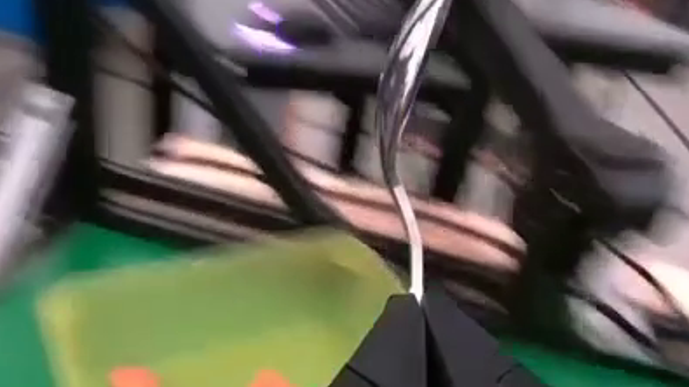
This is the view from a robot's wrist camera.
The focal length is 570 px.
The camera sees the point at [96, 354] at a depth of 30.7 cm.
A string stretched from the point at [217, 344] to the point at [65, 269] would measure 13.2 cm.
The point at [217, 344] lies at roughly 34.2 cm from the camera.
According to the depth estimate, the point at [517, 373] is 7.1 cm from the camera.
